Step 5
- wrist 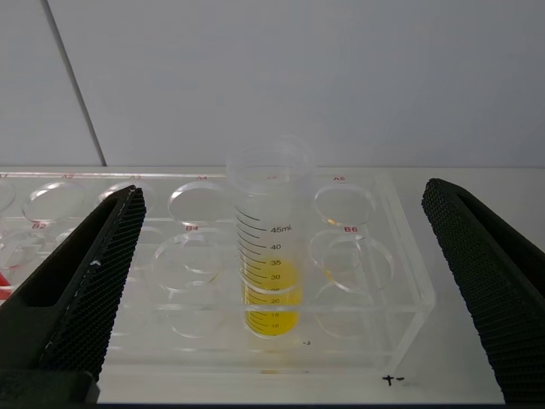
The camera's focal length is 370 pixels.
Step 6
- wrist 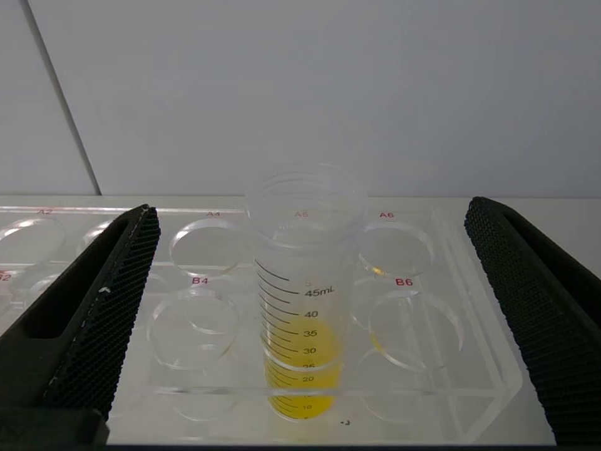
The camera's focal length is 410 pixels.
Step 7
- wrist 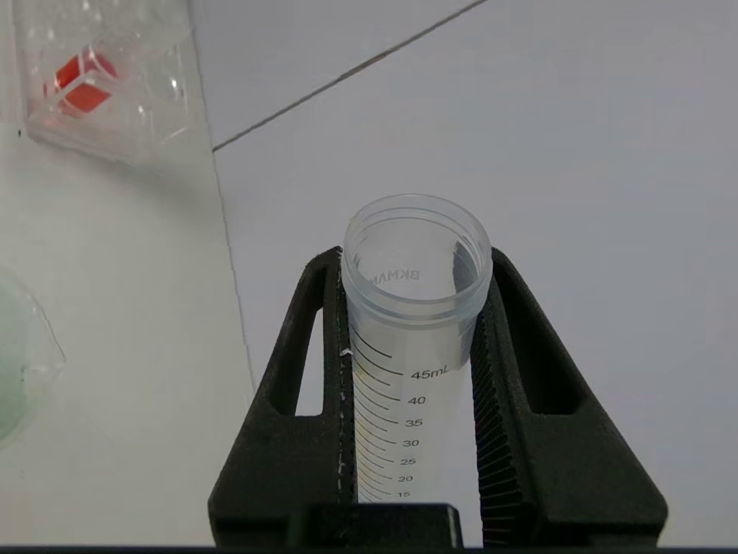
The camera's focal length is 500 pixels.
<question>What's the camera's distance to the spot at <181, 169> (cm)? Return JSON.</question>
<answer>{"estimate_cm": 44.7}</answer>
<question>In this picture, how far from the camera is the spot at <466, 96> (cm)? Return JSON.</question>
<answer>{"estimate_cm": 37.1}</answer>
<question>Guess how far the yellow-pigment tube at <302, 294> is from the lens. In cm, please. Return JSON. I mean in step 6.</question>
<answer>{"estimate_cm": 10.6}</answer>
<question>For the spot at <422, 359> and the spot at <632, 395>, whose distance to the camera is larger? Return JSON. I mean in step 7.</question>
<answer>{"estimate": "spot at <632, 395>"}</answer>
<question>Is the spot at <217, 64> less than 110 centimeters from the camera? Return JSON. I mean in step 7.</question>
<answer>{"estimate": true}</answer>
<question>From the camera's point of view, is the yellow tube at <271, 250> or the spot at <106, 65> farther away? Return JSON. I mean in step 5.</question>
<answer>{"estimate": "spot at <106, 65>"}</answer>
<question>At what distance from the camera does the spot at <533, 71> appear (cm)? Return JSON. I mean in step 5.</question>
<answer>{"estimate_cm": 27.0}</answer>
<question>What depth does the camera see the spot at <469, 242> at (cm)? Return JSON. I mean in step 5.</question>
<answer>{"estimate_cm": 10.1}</answer>
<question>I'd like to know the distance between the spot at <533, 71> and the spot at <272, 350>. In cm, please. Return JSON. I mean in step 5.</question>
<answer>{"estimate_cm": 26.3}</answer>
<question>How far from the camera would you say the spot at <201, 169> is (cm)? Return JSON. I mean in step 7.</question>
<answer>{"estimate_cm": 47.0}</answer>
